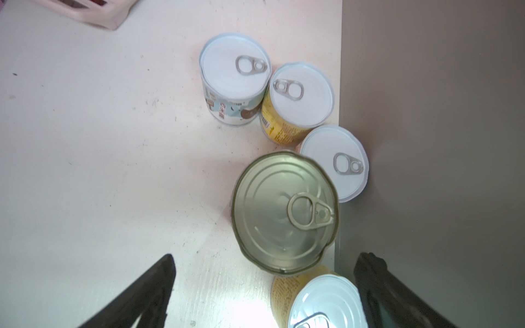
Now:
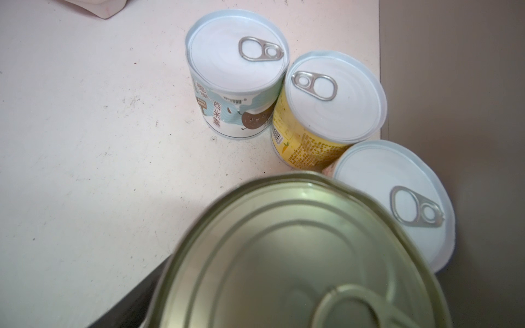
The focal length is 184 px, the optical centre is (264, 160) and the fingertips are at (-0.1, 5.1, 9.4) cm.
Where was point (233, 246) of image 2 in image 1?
[256, 182]
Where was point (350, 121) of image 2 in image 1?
[312, 113]
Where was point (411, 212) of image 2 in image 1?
[345, 166]
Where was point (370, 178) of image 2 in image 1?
[323, 149]
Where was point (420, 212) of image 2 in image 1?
[350, 166]
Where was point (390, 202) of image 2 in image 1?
[333, 162]
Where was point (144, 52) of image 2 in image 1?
[154, 59]
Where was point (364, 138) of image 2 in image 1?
[321, 123]
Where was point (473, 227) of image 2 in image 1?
[377, 172]
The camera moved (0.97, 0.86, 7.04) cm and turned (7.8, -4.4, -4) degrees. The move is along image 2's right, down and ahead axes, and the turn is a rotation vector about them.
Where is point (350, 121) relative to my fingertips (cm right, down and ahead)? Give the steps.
In image 1: (312, 113)
Lens distortion: small
Corrected for the turn = (312, 113) rotated by (-7.8, 4.4, 4) degrees = (328, 142)
Disparity in x = 328 - 350 = -22 px
Pixels from centre = 328 - 264 = 64 px
Depth = (focal length × move right - pixels from centre × move ahead) / disparity = (184 × 0.97 - 64 × 7.04) / (-22) = (178.48 - 450.56) / (-22) = -272.08 / (-22) = 12.4 cm
Right of the camera ≈ 5.9 cm
Down from the camera ≈ -2.5 cm
Offset = (right, down, depth) - fingertips = (5.9, -2.5, 12.4) - (-0.1, 5.1, 9.4) = (6.0, -7.6, 3.0) cm
Would the fingertips close on that exact spot? no
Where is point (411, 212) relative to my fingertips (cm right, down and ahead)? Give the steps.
In image 1: (345, 166)
Lens distortion: small
Corrected for the turn = (345, 166) rotated by (-7.8, 4.4, 4) degrees = (362, 199)
Disparity in x = 362 - 411 = -49 px
Pixels from centre = 362 - 264 = 98 px
Depth = (focal length × move right - pixels from centre × move ahead) / disparity = (184 × 0.97 - 98 × 7.04) / (-49) = (178.48 - 689.92) / (-49) = -511.44 / (-49) = 10.4 cm
Right of the camera ≈ 8.3 cm
Down from the camera ≈ 2.7 cm
Offset = (right, down, depth) - fingertips = (8.3, 2.7, 10.4) - (-0.1, 5.1, 9.4) = (8.4, -2.4, 1.0) cm
Would the fingertips close on that exact spot? no
